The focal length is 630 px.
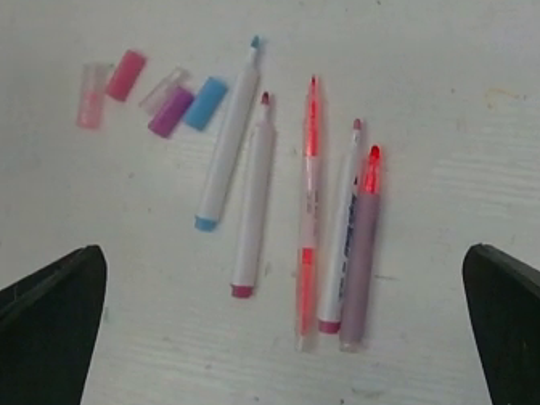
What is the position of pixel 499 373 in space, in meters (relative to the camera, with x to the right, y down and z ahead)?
(0.046, 0.034, 0.128)

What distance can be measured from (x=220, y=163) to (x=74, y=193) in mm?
102

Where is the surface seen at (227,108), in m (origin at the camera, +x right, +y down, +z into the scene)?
(-0.024, -0.053, 0.351)

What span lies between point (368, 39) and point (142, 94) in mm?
139

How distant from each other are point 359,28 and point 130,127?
0.147 m

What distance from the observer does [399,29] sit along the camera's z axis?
33.0 cm

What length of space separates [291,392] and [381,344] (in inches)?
2.14

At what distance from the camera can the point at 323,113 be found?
1.116ft

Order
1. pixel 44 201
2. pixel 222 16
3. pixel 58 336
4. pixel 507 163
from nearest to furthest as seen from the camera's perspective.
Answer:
pixel 58 336, pixel 507 163, pixel 222 16, pixel 44 201

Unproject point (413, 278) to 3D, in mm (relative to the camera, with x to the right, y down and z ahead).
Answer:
(72, 38, 319)

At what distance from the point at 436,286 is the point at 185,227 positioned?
0.142 meters

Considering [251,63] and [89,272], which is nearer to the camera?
[89,272]

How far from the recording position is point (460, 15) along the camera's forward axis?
0.320 meters

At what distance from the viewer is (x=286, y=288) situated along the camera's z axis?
0.341 meters

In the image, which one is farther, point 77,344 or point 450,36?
point 450,36

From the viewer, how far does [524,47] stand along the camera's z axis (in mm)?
309

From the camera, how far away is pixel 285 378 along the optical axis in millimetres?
338

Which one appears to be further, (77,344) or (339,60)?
(339,60)

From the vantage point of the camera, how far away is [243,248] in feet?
1.114

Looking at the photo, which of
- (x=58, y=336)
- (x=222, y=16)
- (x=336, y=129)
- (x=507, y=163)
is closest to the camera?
(x=58, y=336)

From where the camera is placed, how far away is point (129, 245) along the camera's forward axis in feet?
1.227

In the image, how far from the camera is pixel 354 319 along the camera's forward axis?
1.058 feet

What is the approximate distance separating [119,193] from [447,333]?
201 mm
